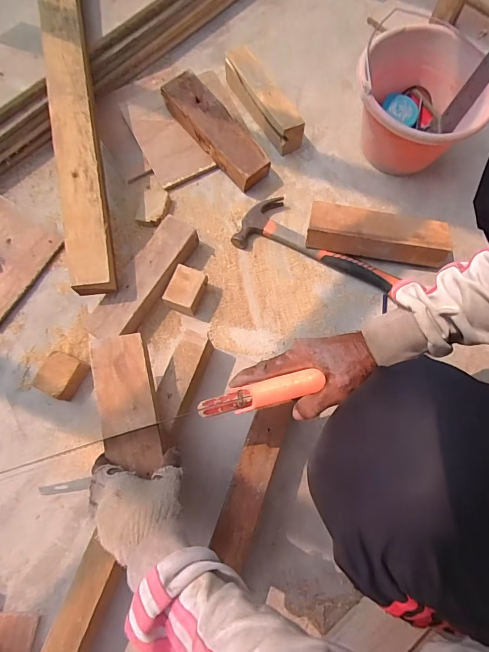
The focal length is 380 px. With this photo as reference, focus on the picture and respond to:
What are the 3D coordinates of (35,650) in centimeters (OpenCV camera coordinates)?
(-28.8, 45.1, 55.5)

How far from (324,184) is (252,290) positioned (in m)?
0.273

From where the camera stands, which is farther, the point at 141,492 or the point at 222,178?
the point at 222,178

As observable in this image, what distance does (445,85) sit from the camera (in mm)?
745

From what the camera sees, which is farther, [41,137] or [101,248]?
[41,137]

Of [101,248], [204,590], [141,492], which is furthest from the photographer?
[101,248]

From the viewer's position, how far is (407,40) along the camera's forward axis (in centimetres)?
69.2

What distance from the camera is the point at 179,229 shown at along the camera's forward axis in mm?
699

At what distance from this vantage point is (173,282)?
2.161 ft

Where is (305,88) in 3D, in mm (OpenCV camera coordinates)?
(132, -506, 812)

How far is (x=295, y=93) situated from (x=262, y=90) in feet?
0.290

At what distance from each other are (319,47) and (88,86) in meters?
0.515

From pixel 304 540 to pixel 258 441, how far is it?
0.185 metres

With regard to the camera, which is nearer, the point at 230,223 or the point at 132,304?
the point at 132,304

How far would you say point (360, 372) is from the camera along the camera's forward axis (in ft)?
1.249

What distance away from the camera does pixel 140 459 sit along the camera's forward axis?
0.505 m

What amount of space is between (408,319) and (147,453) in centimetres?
36.4

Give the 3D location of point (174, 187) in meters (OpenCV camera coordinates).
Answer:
(-0.134, -0.274, 0.770)

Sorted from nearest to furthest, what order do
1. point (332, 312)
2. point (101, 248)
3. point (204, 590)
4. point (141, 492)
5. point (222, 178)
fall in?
1. point (204, 590)
2. point (141, 492)
3. point (101, 248)
4. point (332, 312)
5. point (222, 178)

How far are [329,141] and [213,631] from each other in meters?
0.831

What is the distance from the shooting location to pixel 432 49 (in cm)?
70.6

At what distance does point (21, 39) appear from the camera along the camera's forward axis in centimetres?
78.9

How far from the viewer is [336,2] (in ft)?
3.011
